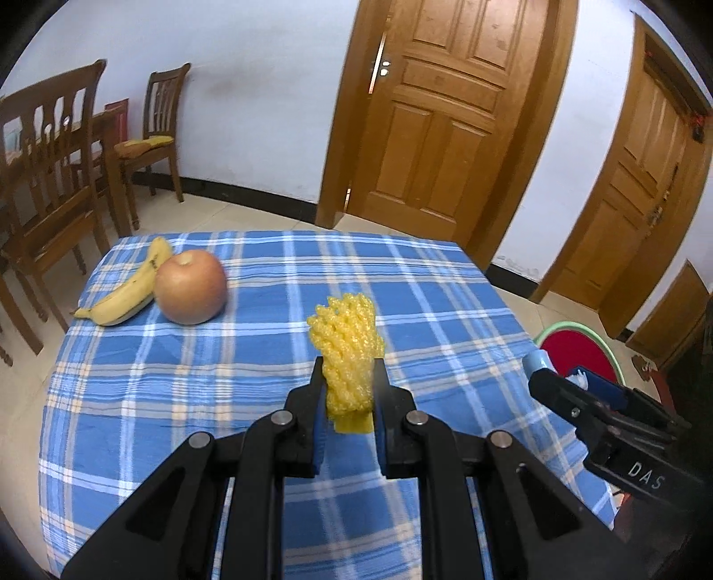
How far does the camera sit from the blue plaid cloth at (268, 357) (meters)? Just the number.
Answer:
0.221
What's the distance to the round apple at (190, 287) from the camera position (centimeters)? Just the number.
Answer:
19.6
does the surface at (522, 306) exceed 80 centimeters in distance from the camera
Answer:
yes
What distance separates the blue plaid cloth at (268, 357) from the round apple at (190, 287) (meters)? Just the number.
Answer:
0.088
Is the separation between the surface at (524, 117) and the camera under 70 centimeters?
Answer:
no
